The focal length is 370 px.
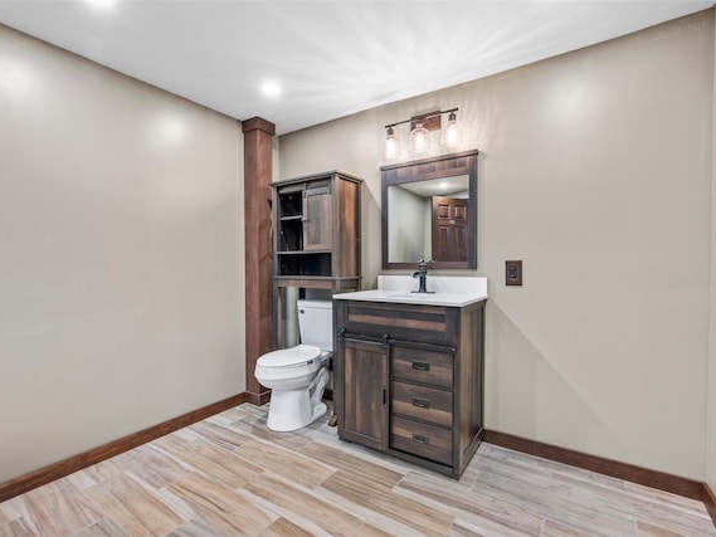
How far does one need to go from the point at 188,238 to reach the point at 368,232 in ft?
4.33

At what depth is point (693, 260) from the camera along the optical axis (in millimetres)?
1832

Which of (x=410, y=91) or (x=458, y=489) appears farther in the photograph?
(x=410, y=91)

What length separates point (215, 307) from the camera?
9.17 feet

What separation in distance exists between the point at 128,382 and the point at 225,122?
2.02 m

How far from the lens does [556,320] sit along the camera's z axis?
2144 mm

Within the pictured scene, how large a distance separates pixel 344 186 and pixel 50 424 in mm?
2234

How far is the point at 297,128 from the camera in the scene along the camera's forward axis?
10.3 ft

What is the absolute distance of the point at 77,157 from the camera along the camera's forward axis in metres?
2.01

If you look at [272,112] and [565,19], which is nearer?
[565,19]

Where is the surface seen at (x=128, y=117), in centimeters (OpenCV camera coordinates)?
(-144, -95, 225)

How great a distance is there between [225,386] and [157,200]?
1497 mm

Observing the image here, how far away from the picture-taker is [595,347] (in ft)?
6.72

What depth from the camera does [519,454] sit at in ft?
7.29

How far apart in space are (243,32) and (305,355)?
2020mm

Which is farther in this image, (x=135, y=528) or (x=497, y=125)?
(x=497, y=125)

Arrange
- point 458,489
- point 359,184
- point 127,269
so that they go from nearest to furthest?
point 458,489
point 127,269
point 359,184

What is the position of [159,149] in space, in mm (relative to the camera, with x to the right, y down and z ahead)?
(-1341, -805, 2419)

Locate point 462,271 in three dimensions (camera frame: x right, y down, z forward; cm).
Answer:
(68, 2, 243)

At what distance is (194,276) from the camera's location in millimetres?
2635

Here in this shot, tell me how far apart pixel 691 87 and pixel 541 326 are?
1378 millimetres

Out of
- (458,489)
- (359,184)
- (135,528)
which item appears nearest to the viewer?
(135,528)

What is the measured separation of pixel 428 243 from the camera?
2.53 m
